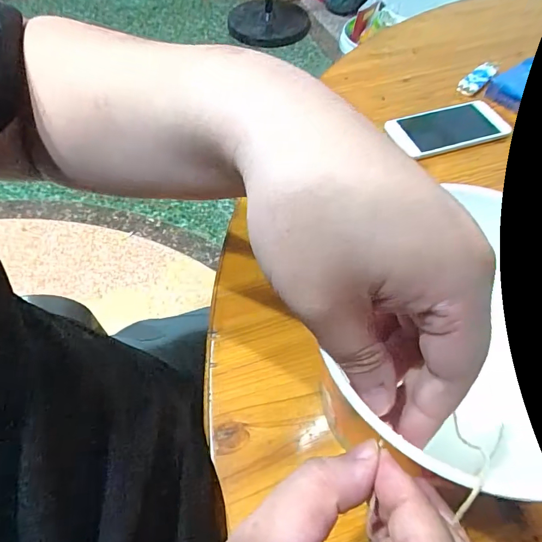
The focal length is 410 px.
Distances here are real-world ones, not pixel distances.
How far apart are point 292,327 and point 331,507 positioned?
190mm

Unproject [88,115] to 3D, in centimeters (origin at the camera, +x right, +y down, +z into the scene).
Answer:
(-10.5, -9.0, 23.6)

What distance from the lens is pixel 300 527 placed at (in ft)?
0.490

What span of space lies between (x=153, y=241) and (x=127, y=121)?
1171mm

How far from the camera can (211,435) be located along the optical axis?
293 mm

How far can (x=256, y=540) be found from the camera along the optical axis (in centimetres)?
15.1

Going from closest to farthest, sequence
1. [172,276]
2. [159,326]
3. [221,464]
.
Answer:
[221,464] → [159,326] → [172,276]

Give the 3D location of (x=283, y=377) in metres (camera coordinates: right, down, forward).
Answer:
(0.010, 0.082, 0.318)

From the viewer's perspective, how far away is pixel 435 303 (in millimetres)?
141

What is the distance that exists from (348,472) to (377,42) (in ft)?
1.952

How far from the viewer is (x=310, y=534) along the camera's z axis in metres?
0.149

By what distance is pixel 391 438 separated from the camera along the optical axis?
16.5 centimetres

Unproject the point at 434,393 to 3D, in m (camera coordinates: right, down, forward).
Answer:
(0.065, 0.049, 0.163)

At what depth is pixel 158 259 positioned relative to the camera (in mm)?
1309

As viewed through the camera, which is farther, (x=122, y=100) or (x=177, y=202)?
(x=177, y=202)

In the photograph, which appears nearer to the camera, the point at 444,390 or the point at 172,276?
the point at 444,390

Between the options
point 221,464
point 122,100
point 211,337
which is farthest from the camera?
point 211,337

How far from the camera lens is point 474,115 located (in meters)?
0.470

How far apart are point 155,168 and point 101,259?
1.183 metres

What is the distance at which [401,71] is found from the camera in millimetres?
537

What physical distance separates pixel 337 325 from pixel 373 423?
0.046 m

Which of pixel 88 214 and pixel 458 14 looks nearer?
pixel 458 14

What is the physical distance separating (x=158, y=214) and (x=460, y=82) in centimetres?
110.4
